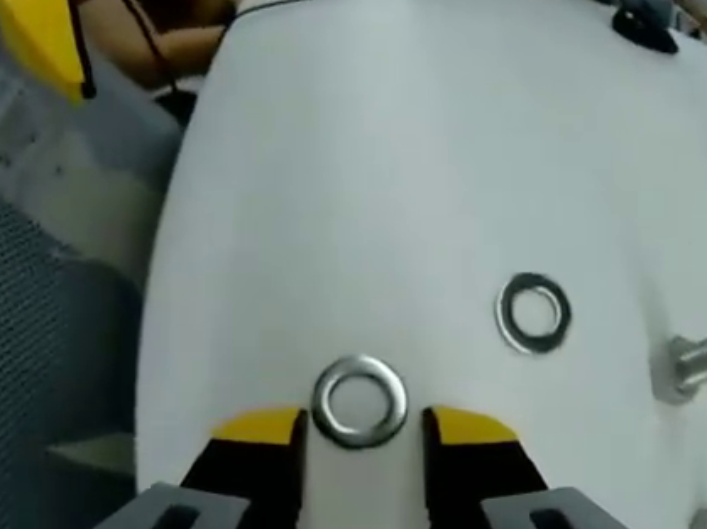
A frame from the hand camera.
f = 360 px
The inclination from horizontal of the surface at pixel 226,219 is 0°.
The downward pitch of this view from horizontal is 64°.
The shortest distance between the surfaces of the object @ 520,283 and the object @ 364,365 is 4.5 cm.
